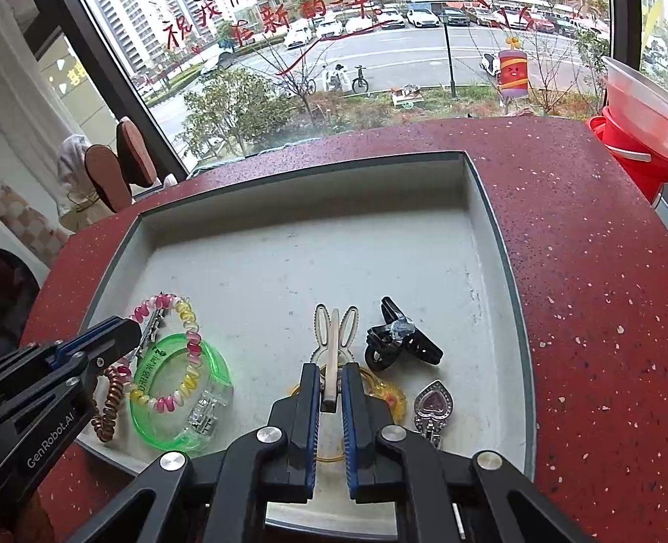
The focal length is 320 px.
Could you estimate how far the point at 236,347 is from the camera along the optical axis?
182 millimetres

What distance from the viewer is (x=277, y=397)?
0.511ft

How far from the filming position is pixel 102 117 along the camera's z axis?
9.281 ft

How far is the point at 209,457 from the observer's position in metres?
0.07

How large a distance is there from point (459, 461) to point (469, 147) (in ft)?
0.84

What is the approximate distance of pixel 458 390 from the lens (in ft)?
0.45

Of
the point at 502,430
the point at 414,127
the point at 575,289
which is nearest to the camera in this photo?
the point at 502,430

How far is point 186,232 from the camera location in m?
0.26

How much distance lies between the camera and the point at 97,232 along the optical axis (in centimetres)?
36.7

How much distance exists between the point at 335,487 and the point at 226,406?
7.6 centimetres

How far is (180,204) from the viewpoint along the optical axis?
252 millimetres

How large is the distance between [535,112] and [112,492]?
1278mm

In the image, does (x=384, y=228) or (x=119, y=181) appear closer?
(x=384, y=228)

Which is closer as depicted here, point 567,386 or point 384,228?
point 567,386

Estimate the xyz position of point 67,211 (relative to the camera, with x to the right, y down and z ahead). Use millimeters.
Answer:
(-865, -217, 738)

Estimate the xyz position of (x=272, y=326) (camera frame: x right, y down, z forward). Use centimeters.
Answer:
(-3.7, 3.3, 18.4)

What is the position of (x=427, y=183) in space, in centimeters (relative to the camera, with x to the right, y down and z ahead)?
(6.4, -6.1, 20.5)

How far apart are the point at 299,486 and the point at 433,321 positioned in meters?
0.12

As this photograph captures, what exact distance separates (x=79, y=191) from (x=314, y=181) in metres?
0.99

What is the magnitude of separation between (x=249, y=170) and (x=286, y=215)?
0.11 metres

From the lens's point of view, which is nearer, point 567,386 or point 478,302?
point 567,386

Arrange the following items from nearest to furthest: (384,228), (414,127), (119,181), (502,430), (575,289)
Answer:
(502,430) → (575,289) → (384,228) → (414,127) → (119,181)

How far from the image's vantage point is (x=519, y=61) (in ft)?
2.25
